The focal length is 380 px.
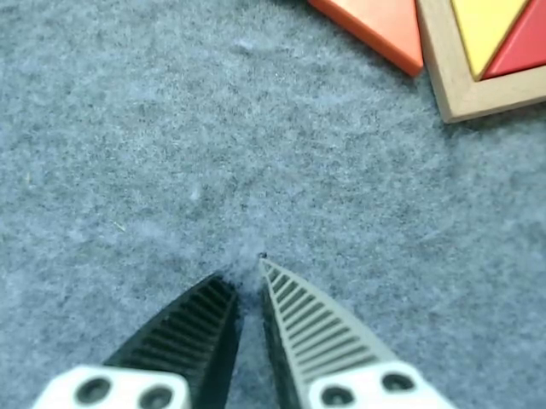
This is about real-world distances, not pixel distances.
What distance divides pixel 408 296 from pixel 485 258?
2.8 cm

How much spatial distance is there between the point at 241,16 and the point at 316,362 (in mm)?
120

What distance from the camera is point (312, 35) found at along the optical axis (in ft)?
0.452

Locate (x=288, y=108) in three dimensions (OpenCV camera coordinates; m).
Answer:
(0.006, -0.034, 0.136)

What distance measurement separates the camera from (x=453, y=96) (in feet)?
0.408

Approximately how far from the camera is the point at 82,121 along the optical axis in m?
0.143

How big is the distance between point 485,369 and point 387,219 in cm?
5.6

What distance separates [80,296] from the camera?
0.448ft

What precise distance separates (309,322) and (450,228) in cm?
6.3

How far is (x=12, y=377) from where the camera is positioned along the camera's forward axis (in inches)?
5.35

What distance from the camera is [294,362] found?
3.23 inches

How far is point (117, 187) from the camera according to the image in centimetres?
13.9

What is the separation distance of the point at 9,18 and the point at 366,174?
0.151 meters

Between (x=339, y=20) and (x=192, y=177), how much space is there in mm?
75

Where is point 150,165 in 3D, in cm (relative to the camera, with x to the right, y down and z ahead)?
(-4.4, -1.4, 13.9)

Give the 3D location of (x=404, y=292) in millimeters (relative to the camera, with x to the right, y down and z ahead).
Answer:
(43, 29, 127)

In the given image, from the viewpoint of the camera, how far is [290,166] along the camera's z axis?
0.440 ft

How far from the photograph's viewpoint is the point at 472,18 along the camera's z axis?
12.4cm
